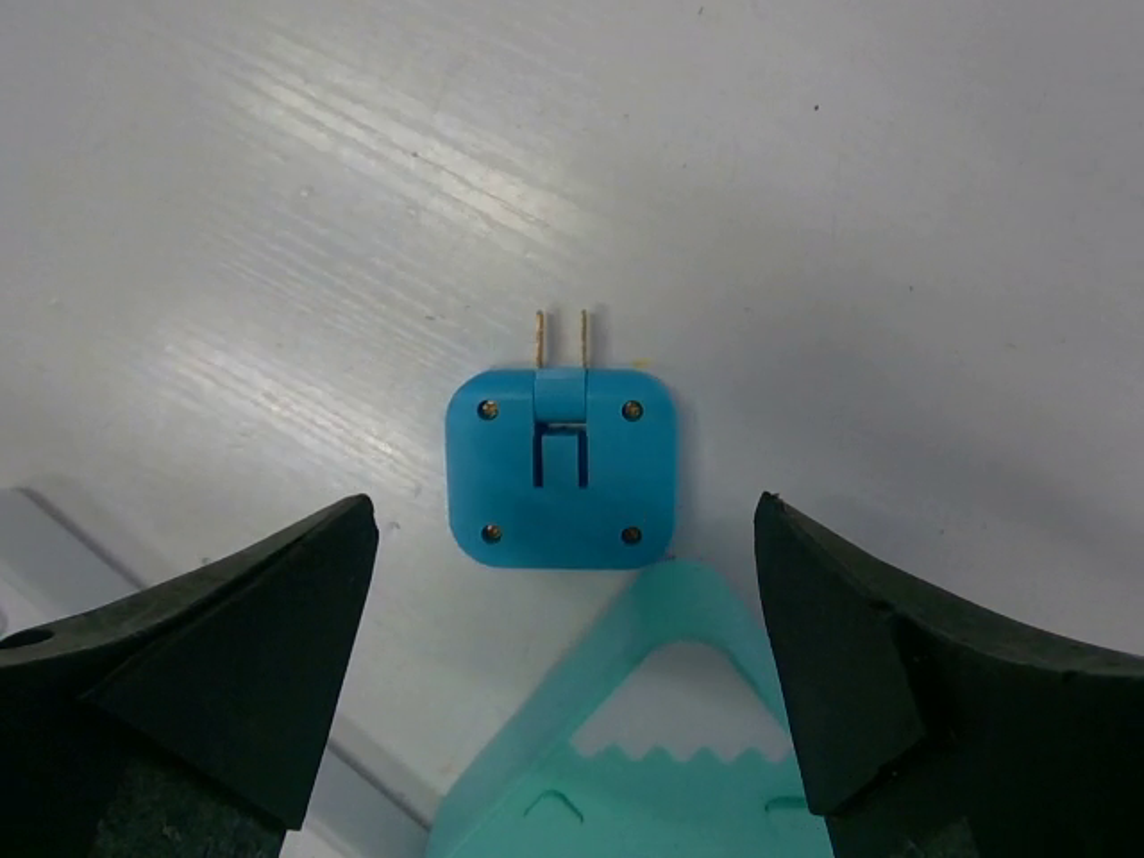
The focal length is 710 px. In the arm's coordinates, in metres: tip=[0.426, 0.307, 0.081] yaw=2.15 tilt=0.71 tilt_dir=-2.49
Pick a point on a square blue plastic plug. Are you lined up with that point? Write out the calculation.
Square blue plastic plug: pixel (558, 451)
Spot straight below the gripper: (579, 466)
Gap right in the picture ≈ -0.005 m
Gap up in the picture ≈ 0.005 m
Picture right, in the arm's axes = (cos(yaw), sin(yaw)) = (cos(2.15), sin(2.15)) = (-0.547, 0.837)
Picture up, in the arm's axes = (-sin(yaw), cos(yaw)) = (-0.837, -0.547)
Move = gap right × picture right + gap up × picture up = -0.005 × (-0.547, 0.837) + 0.005 × (-0.837, -0.547) = (-0.001, -0.007) m
Goal = tip + move = (0.426, 0.307) + (-0.001, -0.007) = (0.425, 0.300) m
Distance to move = √((-0.001)² + (-0.007)²) = 0.007 m
Lined up (within 0.02 m)? 0.007 < 0.02, so yes
